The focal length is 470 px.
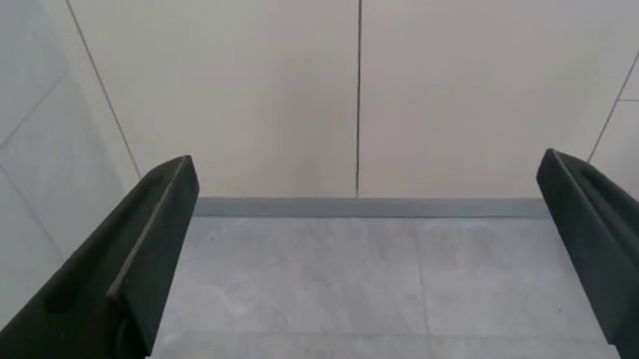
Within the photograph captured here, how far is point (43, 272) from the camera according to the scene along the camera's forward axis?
65.7cm

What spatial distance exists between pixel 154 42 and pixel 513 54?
0.538 m

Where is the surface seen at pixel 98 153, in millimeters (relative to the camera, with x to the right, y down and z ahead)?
(-382, -45, 812)

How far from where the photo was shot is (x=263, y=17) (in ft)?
2.185

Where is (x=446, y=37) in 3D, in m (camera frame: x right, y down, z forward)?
(0.186, -0.207, 0.672)

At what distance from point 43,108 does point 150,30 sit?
187 millimetres

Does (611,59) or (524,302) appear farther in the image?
(524,302)

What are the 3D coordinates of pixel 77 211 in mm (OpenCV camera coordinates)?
(-387, 52, 749)

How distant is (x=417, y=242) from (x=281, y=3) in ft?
1.841

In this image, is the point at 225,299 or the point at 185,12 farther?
the point at 225,299

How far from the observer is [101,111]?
792mm

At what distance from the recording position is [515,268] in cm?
90.9

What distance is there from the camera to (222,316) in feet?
2.820

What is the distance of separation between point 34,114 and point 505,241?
2.870 feet

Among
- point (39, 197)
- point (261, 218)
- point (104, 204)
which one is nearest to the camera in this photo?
point (39, 197)

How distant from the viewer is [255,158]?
0.853 m

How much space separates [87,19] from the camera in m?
0.679

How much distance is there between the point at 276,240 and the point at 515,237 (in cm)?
51.1

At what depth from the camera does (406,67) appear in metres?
0.710

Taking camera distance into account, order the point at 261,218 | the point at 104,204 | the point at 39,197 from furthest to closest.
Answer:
the point at 261,218
the point at 104,204
the point at 39,197

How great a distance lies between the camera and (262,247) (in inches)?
38.59

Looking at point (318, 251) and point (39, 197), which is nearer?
point (39, 197)

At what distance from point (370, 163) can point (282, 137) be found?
0.169 meters
